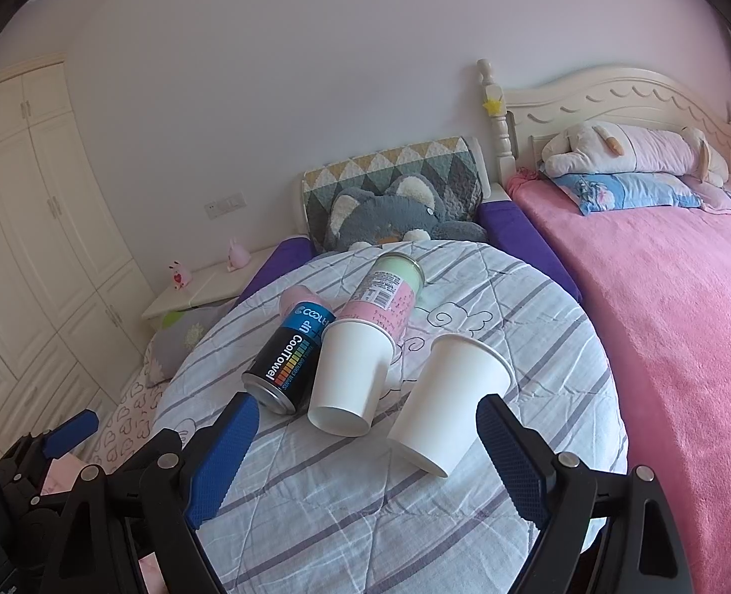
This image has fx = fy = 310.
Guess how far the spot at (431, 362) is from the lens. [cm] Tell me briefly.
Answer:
It's 21.8 centimeters away.
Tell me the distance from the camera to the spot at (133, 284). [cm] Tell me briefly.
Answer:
I'd say 167.1 centimeters.
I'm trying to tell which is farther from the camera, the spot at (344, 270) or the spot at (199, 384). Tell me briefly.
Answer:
The spot at (344, 270) is further away.
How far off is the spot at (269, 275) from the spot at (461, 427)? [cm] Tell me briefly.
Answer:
The distance is about 88.5 centimeters.
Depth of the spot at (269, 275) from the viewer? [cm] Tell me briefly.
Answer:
96.9 centimeters from the camera.
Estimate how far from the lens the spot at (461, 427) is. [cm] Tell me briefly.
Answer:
Somewhere near 18.1 centimeters.
